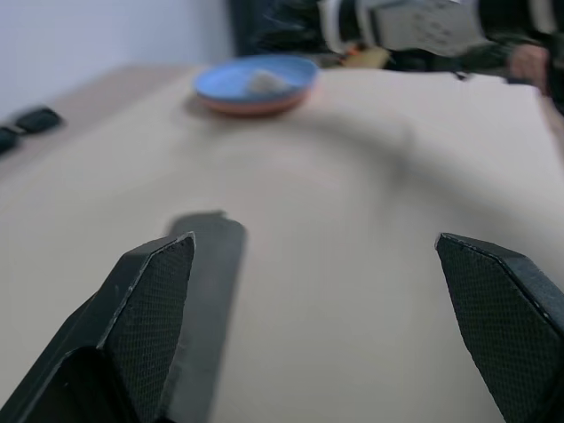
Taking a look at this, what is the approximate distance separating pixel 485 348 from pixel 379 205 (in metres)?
0.256

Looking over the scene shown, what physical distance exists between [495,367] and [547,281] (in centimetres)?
2.1

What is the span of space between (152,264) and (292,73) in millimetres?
559

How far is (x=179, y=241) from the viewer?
0.300ft

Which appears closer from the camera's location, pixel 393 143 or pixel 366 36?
pixel 366 36

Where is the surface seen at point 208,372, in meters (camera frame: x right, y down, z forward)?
(-0.043, 0.094, 0.203)

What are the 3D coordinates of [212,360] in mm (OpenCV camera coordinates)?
(-42, 90, 209)

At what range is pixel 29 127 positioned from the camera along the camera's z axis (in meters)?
0.524

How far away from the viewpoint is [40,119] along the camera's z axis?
1.737 ft

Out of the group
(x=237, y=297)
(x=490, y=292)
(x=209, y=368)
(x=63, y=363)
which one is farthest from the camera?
(x=237, y=297)

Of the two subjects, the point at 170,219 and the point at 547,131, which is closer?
the point at 170,219

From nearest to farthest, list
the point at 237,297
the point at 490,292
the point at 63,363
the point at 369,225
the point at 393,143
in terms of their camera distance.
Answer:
the point at 63,363, the point at 490,292, the point at 237,297, the point at 369,225, the point at 393,143

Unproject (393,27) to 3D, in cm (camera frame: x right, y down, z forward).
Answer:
(10.0, -16.6, 31.5)

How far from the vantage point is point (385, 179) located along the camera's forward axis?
35.8 centimetres

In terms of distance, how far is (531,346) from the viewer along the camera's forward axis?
0.062m

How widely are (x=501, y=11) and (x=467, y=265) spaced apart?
10.23 inches

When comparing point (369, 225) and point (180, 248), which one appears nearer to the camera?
point (180, 248)

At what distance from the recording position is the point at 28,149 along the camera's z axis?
0.501 metres

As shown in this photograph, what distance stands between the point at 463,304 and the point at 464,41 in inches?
10.88

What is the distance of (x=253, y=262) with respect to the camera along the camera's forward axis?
278mm

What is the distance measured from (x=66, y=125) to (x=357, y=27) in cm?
47.6

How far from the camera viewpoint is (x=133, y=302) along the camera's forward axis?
0.211 feet

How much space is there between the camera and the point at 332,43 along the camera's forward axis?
356 mm
